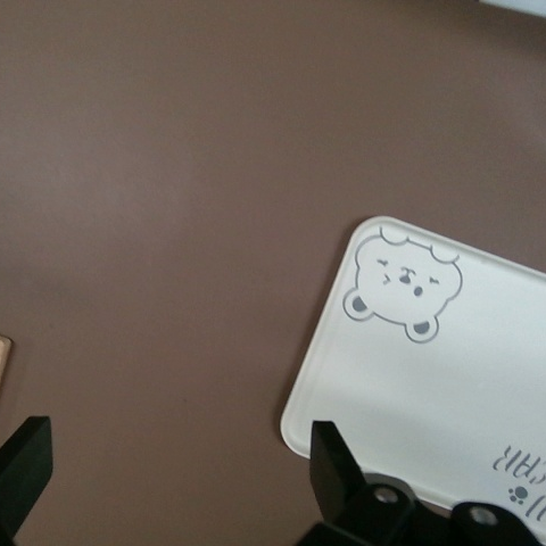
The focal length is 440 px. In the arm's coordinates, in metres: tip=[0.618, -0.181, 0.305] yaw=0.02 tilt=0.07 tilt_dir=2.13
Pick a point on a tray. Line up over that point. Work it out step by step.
Tray: at (437, 364)
Spot straight below the gripper: (212, 328)
Offset right in the image ≈ 0.237 m
Offset up in the image ≈ -0.042 m
Image right, in the arm's axes = (cos(yaw), sin(yaw)) = (cos(0.02), sin(0.02)) = (1.000, 0.020)
Image up, in the arm's axes = (-sin(yaw), cos(yaw)) = (-0.020, 1.000)
Move = offset right * image right + offset up * image up = 0.237 * (1.000, 0.020) + (-0.042) * (-0.020, 1.000) = (0.238, -0.037) m
Goal = tip + move = (0.618, -0.181) + (0.238, -0.037) = (0.856, -0.218) m
Length of the move = sqrt(0.238^2 + (-0.037)^2) = 0.241 m
Lined up before the move (within 0.02 m)? 0.241 >= 0.02, so no
